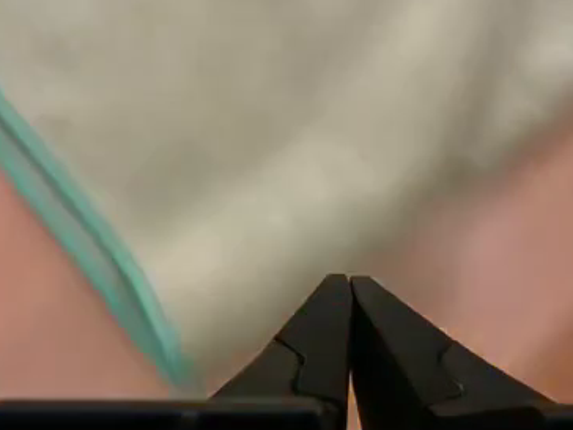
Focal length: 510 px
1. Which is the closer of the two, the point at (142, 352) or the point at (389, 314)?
The point at (389, 314)
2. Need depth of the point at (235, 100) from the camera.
21.3 cm
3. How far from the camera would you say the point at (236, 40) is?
21.6 cm
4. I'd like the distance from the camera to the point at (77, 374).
19.4 cm
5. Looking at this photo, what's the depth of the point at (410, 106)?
21.6 cm
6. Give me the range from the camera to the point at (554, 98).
22.1 cm
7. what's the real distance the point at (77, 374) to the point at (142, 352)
2.5 cm
